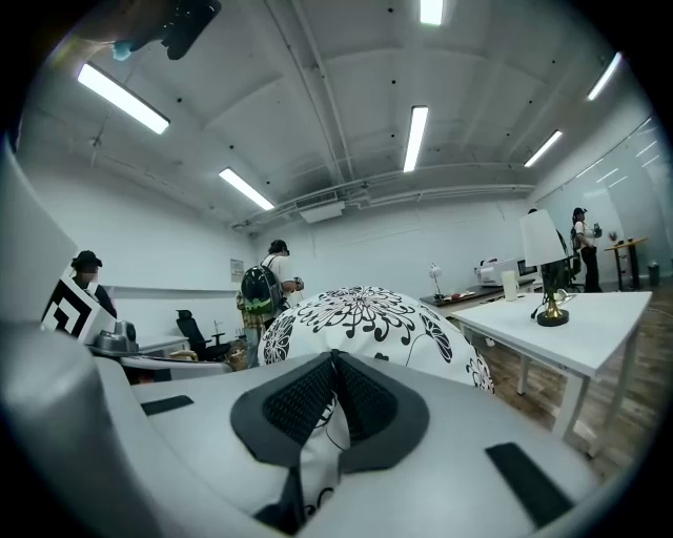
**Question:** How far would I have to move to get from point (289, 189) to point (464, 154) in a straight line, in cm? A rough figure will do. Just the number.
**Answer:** 429

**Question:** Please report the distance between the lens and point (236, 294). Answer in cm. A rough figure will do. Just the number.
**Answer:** 322

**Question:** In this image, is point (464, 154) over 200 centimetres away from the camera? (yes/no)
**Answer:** yes

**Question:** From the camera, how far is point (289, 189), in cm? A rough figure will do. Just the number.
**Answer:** 308

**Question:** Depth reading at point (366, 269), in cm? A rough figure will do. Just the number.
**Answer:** 346

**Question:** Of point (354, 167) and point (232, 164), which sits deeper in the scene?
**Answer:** point (354, 167)

